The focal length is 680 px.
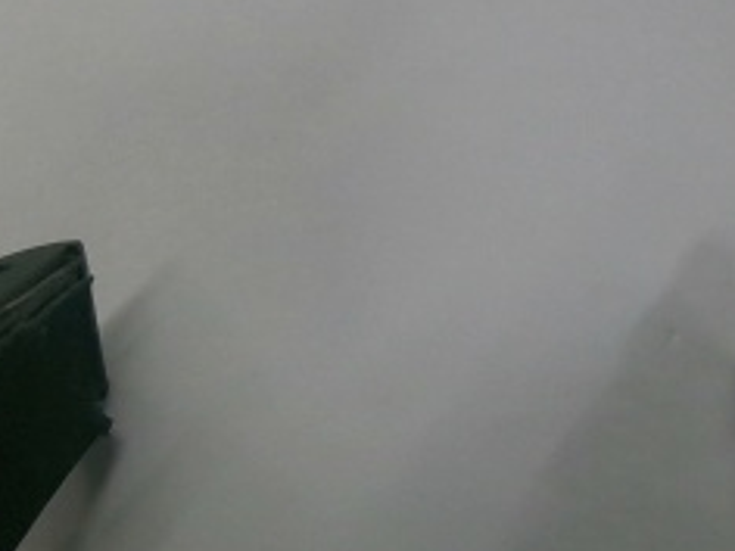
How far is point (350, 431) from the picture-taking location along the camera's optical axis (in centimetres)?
11.0

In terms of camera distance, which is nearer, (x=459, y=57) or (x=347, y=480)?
(x=347, y=480)

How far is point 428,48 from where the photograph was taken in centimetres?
13.9

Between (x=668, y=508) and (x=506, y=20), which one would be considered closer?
(x=668, y=508)

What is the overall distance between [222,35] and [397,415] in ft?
0.277

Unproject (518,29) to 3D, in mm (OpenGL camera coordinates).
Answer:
(32, 51, -141)

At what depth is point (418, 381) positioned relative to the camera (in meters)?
0.113

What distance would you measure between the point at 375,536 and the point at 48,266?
2.42 inches

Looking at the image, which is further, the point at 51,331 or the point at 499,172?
the point at 499,172

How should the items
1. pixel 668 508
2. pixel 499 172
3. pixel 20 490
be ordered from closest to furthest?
pixel 20 490
pixel 668 508
pixel 499 172

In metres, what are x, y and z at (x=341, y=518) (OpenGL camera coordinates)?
(-0.004, -0.038, -0.105)

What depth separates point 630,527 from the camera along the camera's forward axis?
0.105 meters

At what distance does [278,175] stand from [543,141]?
5.1 centimetres

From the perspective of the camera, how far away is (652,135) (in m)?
0.132

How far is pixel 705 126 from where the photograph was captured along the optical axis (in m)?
0.133

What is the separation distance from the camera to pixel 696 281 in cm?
12.0

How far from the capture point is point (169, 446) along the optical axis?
0.103 metres

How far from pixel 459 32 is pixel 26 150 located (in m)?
0.088

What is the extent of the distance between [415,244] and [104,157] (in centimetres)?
6.0

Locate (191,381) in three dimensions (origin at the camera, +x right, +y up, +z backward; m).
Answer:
(-0.029, -0.017, -0.112)

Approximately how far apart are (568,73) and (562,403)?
68 mm

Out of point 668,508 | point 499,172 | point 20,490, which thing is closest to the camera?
point 20,490

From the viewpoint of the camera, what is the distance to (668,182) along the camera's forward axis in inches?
5.04
